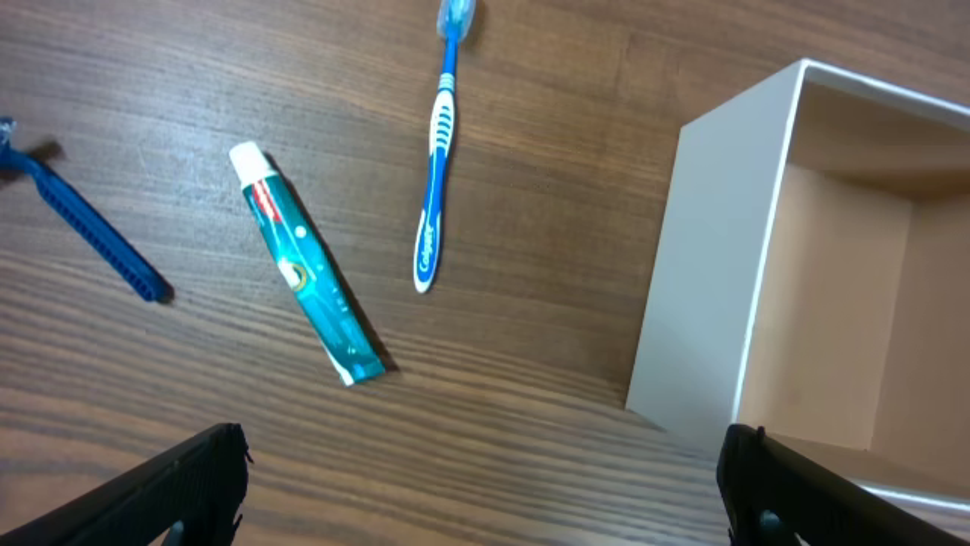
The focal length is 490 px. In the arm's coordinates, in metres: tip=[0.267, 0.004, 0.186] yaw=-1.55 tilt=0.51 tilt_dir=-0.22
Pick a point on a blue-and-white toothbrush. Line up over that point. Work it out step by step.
Blue-and-white toothbrush: at (426, 243)
Where the gripper would land: (438, 345)
Error right in the picture ~ -0.008 m
Error up in the picture ~ 0.059 m
Picture right, in the arm's axes = (cos(yaw), sin(yaw)) = (cos(-1.55), sin(-1.55)) = (0.021, -1.000)
Picture up, in the arm's axes = (-sin(yaw), cos(yaw)) = (1.000, 0.021)
Move = error right * picture right + error up * picture up = -0.008 * (0.021, -1.000) + 0.059 * (1.000, 0.021) = (0.059, 0.009) m
Goal = tip + move = (0.267, 0.004) + (0.059, 0.009) = (0.326, 0.013) m
Distance to move = sqrt(0.059**2 + 0.009**2) = 0.060 m
Lined up before the move (within 0.02 m)? 0.060 >= 0.02, so no
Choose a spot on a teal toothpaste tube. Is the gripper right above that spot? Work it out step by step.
Teal toothpaste tube: at (294, 244)
Where the gripper would land: (438, 345)
Error right in the picture ~ -0.078 m
Error up in the picture ~ 0.056 m
Picture right, in the arm's axes = (cos(yaw), sin(yaw)) = (cos(-1.55), sin(-1.55)) = (0.021, -1.000)
Picture up, in the arm's axes = (-sin(yaw), cos(yaw)) = (1.000, 0.021)
Move = error right * picture right + error up * picture up = -0.078 * (0.021, -1.000) + 0.056 * (1.000, 0.021) = (0.054, 0.079) m
Goal = tip + move = (0.267, 0.004) + (0.054, 0.079) = (0.321, 0.083) m
Distance to move = sqrt(0.054**2 + 0.079**2) = 0.096 m
Lined up (within 0.02 m)? 0.096 >= 0.02, so no
